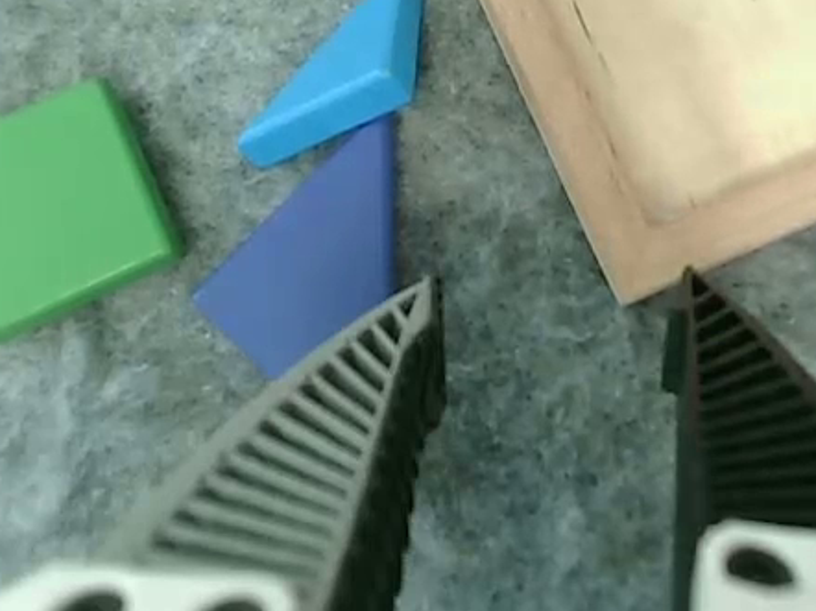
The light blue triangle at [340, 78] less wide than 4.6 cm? yes
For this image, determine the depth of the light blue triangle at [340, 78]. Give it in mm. 152 mm.
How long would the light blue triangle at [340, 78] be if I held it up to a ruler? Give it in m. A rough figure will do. Approximately 0.04 m.
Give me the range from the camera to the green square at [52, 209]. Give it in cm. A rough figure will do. The green square at [52, 209] sits about 14 cm away.
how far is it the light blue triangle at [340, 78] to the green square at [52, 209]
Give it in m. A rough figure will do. Somewhere around 0.05 m.
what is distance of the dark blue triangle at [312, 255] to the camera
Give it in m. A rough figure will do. Its depth is about 0.15 m.
